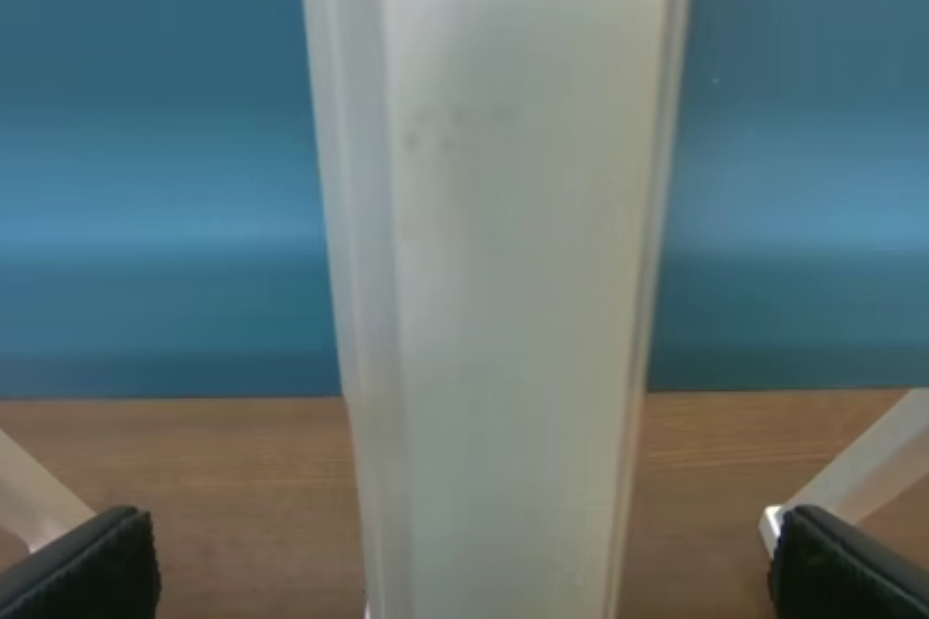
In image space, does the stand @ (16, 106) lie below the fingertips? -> No.
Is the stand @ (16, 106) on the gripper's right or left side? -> Left.
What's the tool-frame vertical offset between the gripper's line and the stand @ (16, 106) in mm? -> Up: 55 mm.
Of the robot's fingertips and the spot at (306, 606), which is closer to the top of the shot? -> The robot's fingertips.
